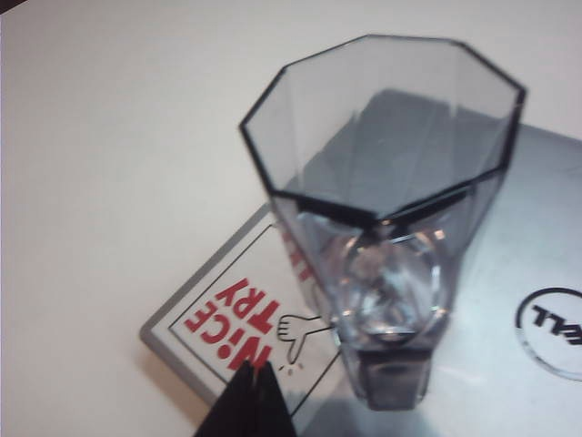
In the direction the gripper is pointing, how far off is the oval logo?
Options: 0.099 meters | 0.069 meters
=> 0.069 meters
Give the horizontal offset in the image from the fingertips to the oval logo.
Options: right by 0.115 meters | left by 0.115 meters
=> right by 0.115 meters
